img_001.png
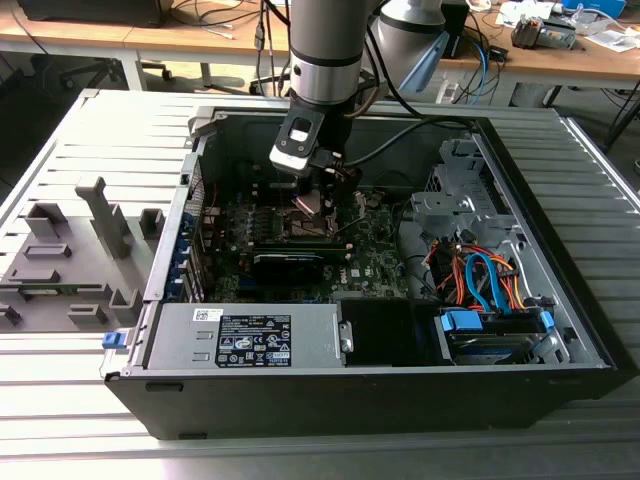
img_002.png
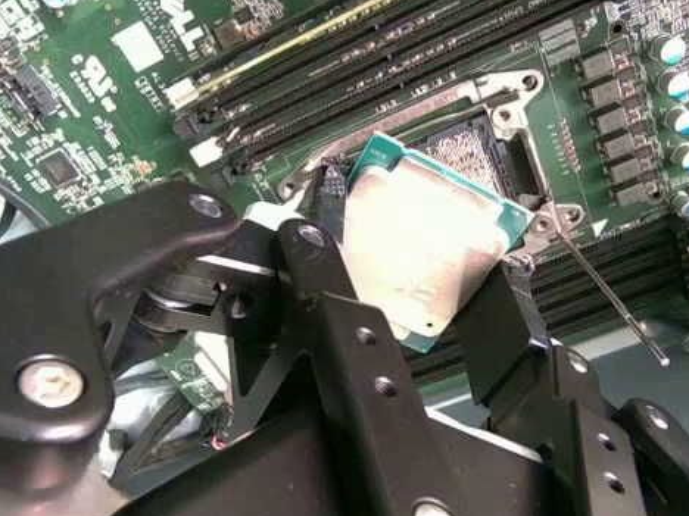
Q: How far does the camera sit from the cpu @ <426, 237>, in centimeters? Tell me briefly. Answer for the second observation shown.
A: 14.6 centimeters, roughly.
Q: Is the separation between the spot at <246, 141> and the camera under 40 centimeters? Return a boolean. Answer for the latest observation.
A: true
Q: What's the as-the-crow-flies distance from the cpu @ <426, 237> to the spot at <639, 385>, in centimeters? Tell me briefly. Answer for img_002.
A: About 13.8 centimeters, straight-line.
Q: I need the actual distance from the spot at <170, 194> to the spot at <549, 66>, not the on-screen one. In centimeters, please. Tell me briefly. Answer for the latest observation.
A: I'd say 14.6 centimeters.
